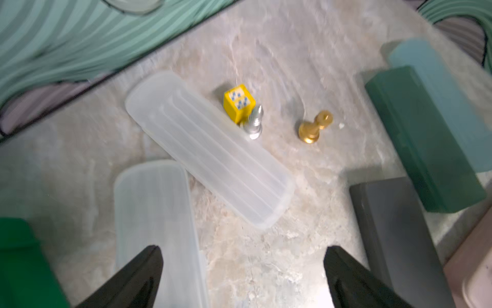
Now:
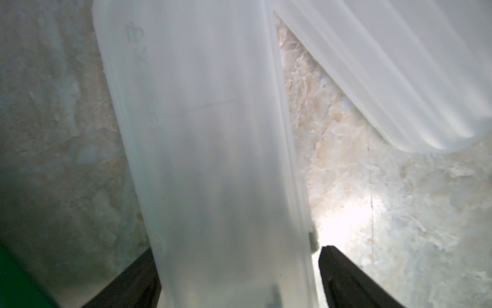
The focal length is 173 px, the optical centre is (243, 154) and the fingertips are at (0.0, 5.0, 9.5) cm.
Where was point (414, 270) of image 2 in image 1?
[281, 299]
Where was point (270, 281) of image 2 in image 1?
out of view
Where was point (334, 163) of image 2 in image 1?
[226, 237]
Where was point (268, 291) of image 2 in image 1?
out of view
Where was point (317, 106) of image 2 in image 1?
[214, 209]
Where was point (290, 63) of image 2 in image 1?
[201, 192]
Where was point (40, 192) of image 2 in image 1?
[63, 272]
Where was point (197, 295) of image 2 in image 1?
out of view
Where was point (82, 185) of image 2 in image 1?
[88, 264]
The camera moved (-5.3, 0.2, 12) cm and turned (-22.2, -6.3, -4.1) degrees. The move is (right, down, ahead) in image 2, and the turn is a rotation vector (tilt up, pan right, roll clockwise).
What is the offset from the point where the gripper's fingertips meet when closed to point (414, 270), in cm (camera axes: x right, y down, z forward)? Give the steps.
Same point in image 1: (281, 299)
Lens distortion: small
Corrected for the turn = (281, 299) rotated by (22.2, 6.3, 4.1) degrees = (285, 214)
Parallax in x = 285 - 414 = -129 px
Pixels from centre = 285 - 243 = 42 px
Depth = (focal length * move right - pixels from centre * move ahead) / parallax = (173 * (-5.3) - 42 * 12) / (-129) = (-916.9 - 504) / (-129) = -1420.9 / (-129) = 11.0 cm
Right of the camera ≈ 11.0 cm
Down from the camera ≈ 6.9 cm
Offset = (right, down, depth) - fingertips = (11.0, 6.9, 11.0) - (0.0, 5.0, 9.5) = (11.0, 1.9, 1.5) cm
Would closing now pinch that exact spot? no
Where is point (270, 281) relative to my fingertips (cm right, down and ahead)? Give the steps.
Same point in image 1: out of view, so can't triangulate
Depth by eye ≈ 9.8 cm
Right of the camera ≈ 1.5 cm
Down from the camera ≈ 6.7 cm
Offset = (right, down, depth) - fingertips = (1.5, 6.7, 9.8) - (0.0, 5.0, 9.5) = (1.5, 1.7, 0.3) cm
Would closing now pinch that exact spot? maybe
